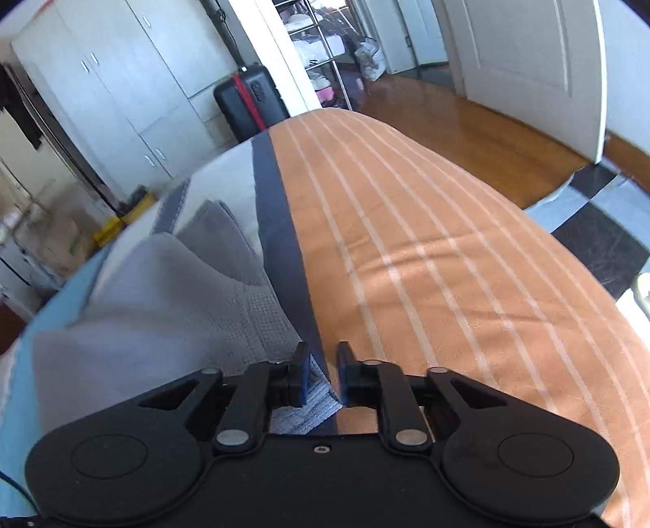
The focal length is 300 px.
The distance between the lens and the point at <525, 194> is 77.4cm.
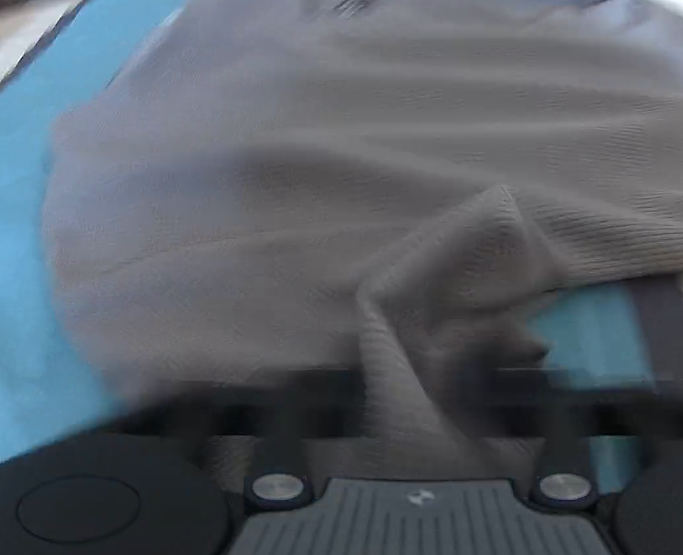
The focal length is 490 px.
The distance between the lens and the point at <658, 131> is 20.8cm.
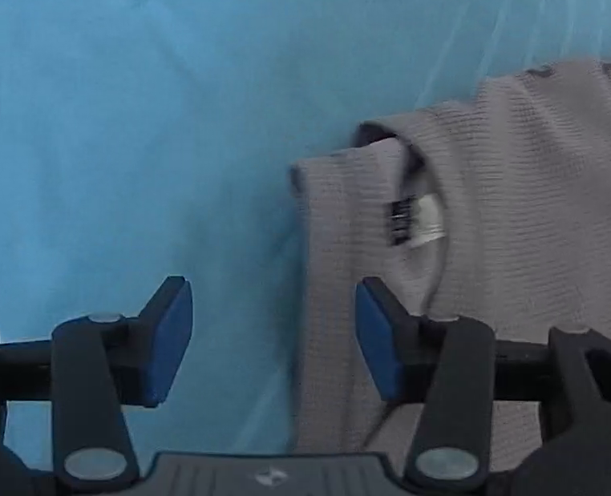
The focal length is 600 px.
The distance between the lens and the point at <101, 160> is 21.6cm.
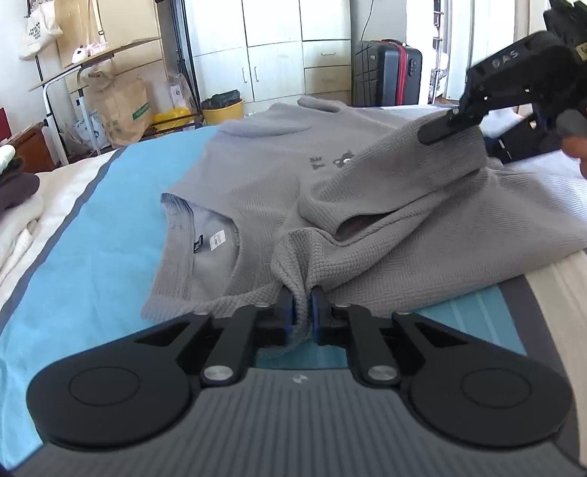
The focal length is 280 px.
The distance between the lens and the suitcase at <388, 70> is 92.3cm.
